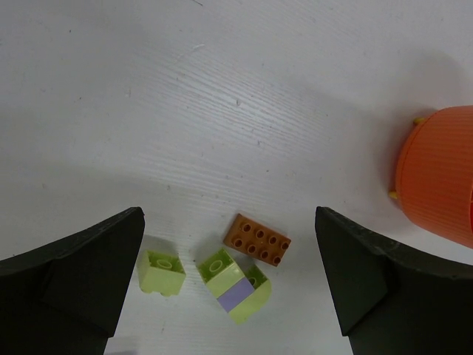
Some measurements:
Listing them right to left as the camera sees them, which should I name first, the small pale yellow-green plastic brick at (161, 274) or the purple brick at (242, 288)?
the purple brick
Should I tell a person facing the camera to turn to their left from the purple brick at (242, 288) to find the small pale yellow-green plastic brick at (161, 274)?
no
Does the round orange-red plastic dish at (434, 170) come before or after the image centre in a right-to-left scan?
before
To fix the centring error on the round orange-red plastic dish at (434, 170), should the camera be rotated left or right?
right
